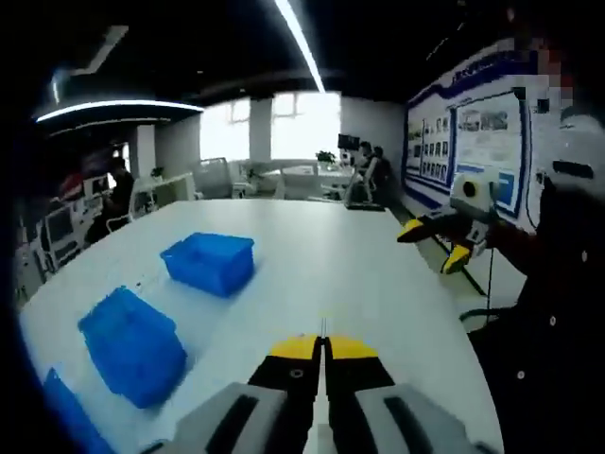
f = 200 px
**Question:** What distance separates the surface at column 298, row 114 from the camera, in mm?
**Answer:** 3903 mm from the camera.

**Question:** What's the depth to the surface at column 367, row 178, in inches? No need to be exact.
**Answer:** 87 in, roughly.

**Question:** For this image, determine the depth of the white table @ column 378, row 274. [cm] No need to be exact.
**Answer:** 37 cm or so.

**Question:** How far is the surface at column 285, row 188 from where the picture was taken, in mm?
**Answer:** Estimated at 2110 mm.

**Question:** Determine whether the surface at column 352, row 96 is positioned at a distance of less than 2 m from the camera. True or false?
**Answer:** False

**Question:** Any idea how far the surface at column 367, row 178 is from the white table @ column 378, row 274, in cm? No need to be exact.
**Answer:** That's roughly 208 cm.

